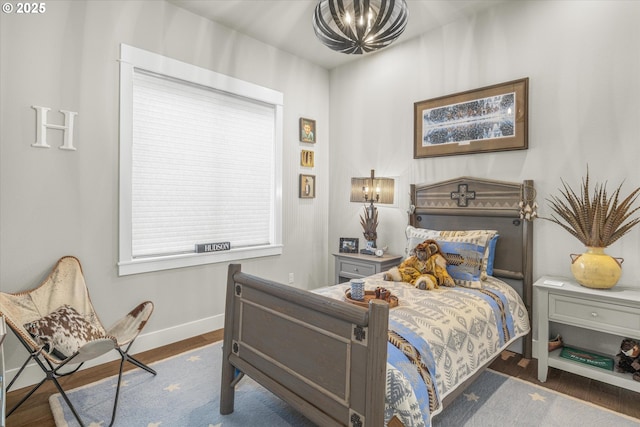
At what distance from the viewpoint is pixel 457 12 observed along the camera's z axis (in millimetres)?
3098

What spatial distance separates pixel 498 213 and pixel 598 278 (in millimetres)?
857

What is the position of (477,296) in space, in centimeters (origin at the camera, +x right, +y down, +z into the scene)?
(107, 56, 232)

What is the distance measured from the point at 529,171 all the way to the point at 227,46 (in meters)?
3.01

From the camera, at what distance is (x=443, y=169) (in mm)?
3340

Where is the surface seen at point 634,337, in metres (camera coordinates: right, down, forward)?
(1.89, 0.75, 2.05)

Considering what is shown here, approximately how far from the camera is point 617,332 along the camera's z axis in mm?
2104

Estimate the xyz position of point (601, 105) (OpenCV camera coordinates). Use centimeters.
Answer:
(205, -79, 249)

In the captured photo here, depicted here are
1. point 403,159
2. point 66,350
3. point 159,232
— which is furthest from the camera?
point 403,159

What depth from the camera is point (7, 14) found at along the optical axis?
7.28 feet

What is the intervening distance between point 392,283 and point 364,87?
245cm

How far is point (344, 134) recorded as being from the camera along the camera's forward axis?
13.9 ft

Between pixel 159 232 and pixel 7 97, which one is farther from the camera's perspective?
pixel 159 232

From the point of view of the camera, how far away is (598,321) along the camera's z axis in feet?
7.13

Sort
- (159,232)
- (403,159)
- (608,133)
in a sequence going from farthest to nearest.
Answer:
(403,159) → (159,232) → (608,133)

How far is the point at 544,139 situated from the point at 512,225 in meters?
0.73

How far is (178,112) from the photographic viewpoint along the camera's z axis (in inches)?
123

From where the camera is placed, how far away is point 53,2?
2.39m

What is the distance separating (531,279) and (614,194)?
0.84m

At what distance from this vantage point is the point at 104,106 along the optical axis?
263 cm

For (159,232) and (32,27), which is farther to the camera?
(159,232)

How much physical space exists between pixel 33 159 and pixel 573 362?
12.9 feet

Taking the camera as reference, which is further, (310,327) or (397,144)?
(397,144)
